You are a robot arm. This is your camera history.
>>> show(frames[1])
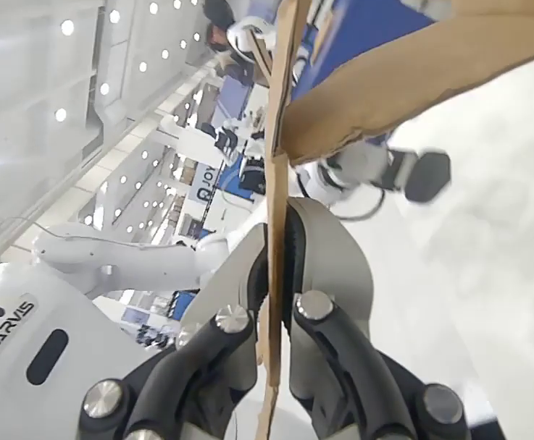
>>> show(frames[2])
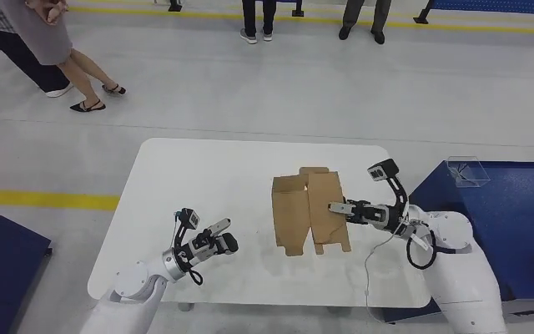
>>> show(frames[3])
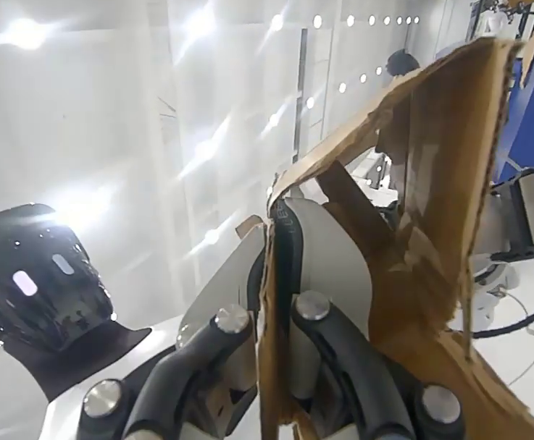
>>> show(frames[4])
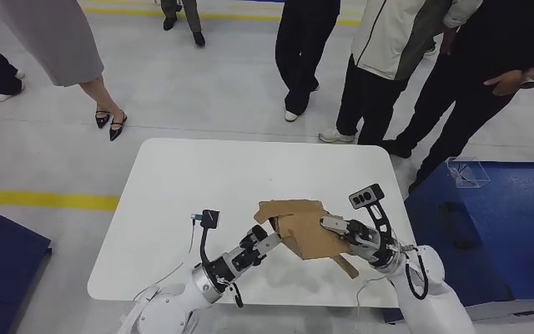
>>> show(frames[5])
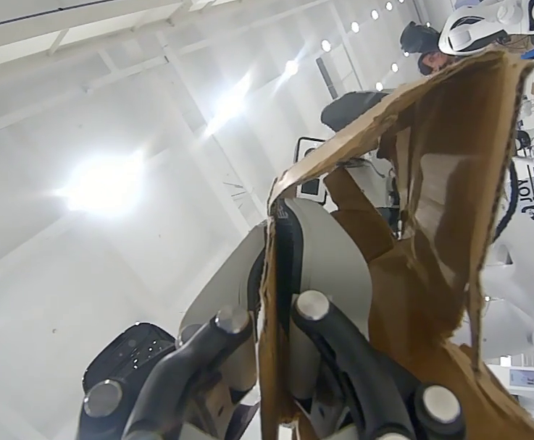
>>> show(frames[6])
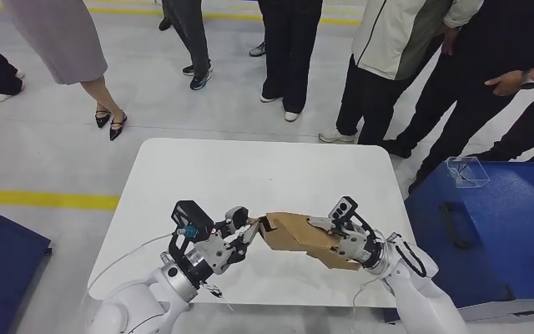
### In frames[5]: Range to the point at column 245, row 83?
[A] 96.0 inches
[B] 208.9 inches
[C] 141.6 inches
B

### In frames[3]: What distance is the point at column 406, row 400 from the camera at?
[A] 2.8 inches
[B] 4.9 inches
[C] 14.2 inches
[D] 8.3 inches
A

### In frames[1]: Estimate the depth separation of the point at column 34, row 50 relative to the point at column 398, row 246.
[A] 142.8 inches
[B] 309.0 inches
A

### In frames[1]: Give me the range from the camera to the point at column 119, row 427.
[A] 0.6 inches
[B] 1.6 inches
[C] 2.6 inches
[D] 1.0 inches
C

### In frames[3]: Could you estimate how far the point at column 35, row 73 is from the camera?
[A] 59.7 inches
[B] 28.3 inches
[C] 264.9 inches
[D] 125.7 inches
D

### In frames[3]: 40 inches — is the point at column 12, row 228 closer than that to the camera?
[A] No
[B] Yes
B

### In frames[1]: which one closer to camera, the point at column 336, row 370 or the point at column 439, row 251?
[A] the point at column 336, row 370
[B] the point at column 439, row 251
A

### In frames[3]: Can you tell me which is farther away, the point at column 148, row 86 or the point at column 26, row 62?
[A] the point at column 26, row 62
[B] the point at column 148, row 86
B

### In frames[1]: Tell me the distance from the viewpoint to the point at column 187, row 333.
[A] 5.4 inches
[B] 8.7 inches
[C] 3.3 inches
C

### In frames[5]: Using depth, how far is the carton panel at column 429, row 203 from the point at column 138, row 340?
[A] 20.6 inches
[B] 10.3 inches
A

